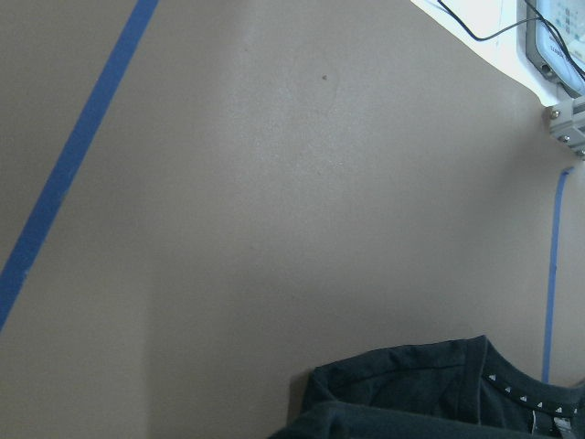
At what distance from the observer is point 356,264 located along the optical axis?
28.7 cm

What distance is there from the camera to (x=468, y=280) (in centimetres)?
33.7

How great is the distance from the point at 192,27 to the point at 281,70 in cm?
6.1

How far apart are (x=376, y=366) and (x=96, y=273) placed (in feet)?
0.577

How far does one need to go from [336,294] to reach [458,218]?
0.442 ft

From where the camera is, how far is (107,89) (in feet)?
0.744

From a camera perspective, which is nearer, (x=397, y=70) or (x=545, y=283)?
(x=397, y=70)

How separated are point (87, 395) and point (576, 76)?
73.7cm

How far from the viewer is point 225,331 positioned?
0.775ft

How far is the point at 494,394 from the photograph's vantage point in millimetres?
328

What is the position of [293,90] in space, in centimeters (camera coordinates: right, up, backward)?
(0.1, 8.9, -28.6)

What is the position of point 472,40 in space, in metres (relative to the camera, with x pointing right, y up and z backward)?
(0.242, 0.245, -0.573)

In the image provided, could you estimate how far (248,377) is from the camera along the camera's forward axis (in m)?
0.238

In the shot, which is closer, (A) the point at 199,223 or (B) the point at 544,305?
(A) the point at 199,223

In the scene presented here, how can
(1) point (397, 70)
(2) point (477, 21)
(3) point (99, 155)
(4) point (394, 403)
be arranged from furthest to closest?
1. (2) point (477, 21)
2. (1) point (397, 70)
3. (4) point (394, 403)
4. (3) point (99, 155)

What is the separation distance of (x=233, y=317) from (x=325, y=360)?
67mm

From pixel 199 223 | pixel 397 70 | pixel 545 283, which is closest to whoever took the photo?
pixel 199 223

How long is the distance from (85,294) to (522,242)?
35.1cm

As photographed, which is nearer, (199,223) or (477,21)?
(199,223)

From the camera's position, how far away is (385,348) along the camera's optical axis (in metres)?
0.285

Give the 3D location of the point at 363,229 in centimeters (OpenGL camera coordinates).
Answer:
(4.9, -0.5, -29.5)

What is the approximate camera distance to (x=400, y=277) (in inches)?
11.98

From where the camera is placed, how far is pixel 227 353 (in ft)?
0.770
